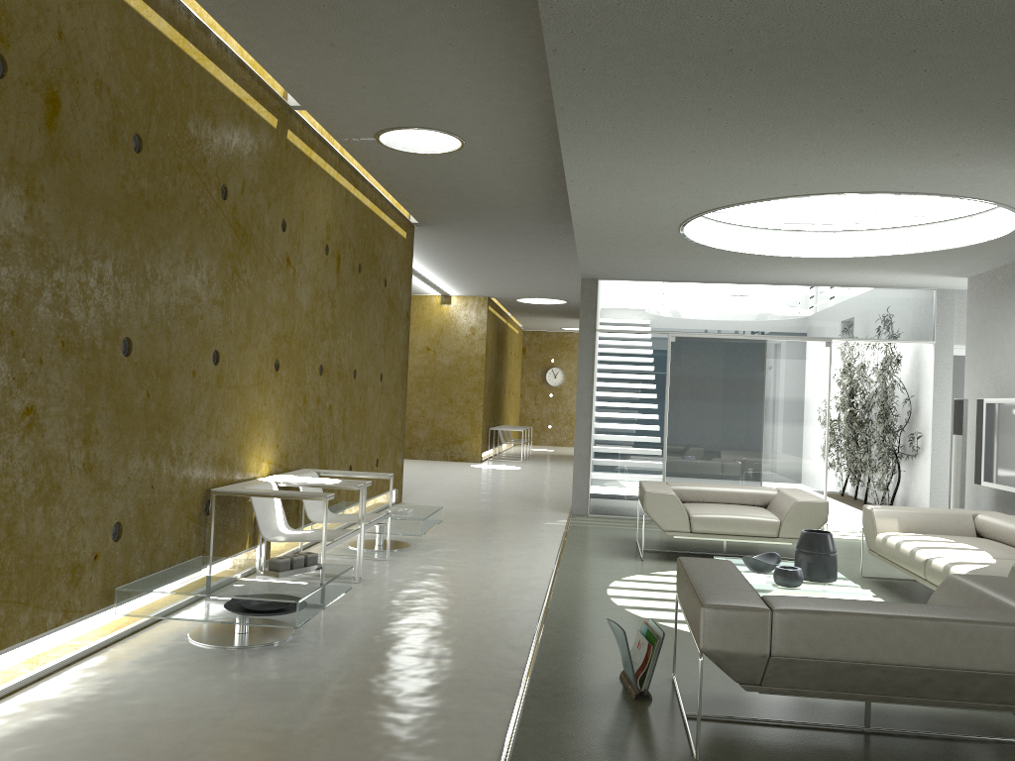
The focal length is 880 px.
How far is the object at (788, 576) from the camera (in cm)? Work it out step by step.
Opposite edges: (773, 576), (803, 577)
True size ≈ 18.7 cm
Apparent size = √((803 − 773)² + (577 − 576)²) = 30 px
Depth = focal length × true size ÷ apparent size = 880 × 18.7 ÷ 30 = 548.5 cm
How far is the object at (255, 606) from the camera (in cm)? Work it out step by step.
Opposite edges: (224, 606), (296, 609)
True size ≈ 35.7 cm
Apparent size = √((296 − 224)² + (609 − 606)²) = 72 px
Depth = focal length × true size ÷ apparent size = 880 × 35.7 ÷ 72 = 436.3 cm
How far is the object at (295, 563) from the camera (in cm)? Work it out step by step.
Opposite edges: (265, 568), (318, 559)
True size ≈ 28.9 cm
Apparent size = √((318 − 265)² + (568 − 559)²) = 54 px
Depth = focal length × true size ÷ apparent size = 880 × 28.9 ÷ 54 = 471.0 cm
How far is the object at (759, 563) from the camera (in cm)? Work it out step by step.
Opposite edges: (744, 564), (781, 558)
True size ≈ 24.4 cm
Apparent size = √((781 − 744)² + (564 − 558)²) = 37 px
Depth = focal length × true size ÷ apparent size = 880 × 24.4 ÷ 37 = 580.3 cm
